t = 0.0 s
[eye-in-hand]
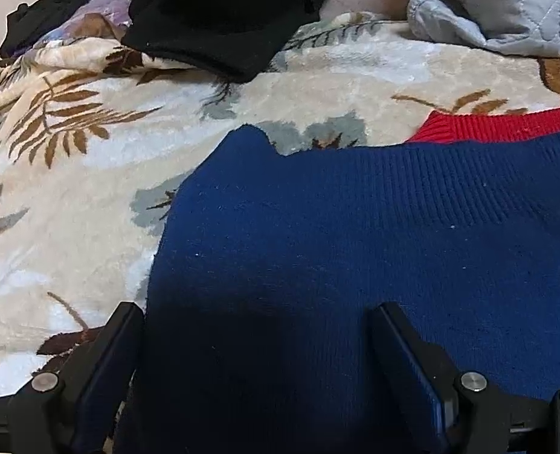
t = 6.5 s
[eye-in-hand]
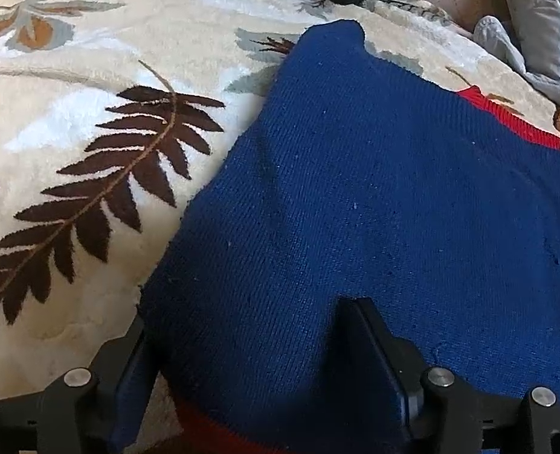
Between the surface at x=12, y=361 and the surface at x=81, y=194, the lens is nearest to the surface at x=12, y=361.
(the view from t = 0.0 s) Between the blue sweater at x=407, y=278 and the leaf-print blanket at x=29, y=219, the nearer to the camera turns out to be the blue sweater.
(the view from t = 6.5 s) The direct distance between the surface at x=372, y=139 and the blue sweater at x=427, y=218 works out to 1.7 inches.
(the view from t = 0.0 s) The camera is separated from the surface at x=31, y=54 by 13.7 inches.
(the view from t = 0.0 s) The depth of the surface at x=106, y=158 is 10.1 inches.
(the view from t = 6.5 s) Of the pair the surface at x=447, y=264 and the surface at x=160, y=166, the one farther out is the surface at x=160, y=166.
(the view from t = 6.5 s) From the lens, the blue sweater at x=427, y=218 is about 5.9 inches away.
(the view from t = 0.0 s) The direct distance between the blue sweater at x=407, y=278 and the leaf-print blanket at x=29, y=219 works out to 9.9 inches.
